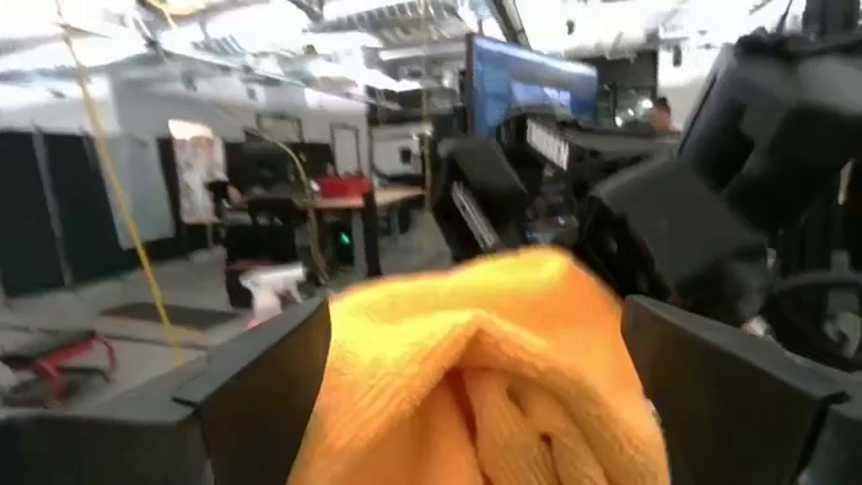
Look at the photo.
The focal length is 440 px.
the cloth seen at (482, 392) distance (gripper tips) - 0.7 in
